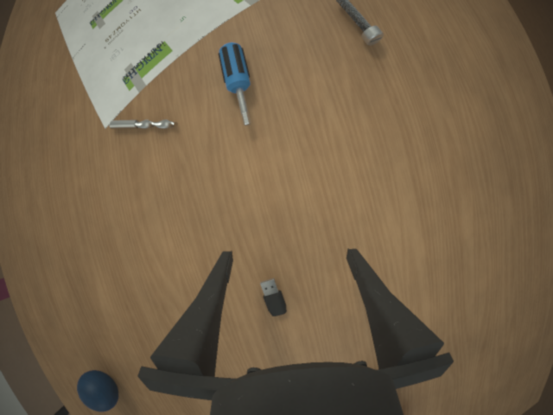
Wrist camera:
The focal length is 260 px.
[request] How far is the plug located at (273, 297) in front of your fingers, counting only the direction they point? Tell me briefly.
[reply] 1.3 centimeters more.
[request] Straight-line distance, gripper fingertips to the drill bit located at (142, 124)? Tell me briefly.
[reply] I'd put it at 17.4 centimeters.
[request] How far must the fingertips go to be at the spot at pixel (153, 86)? Tell me briefly.
[reply] 19.8 centimeters.
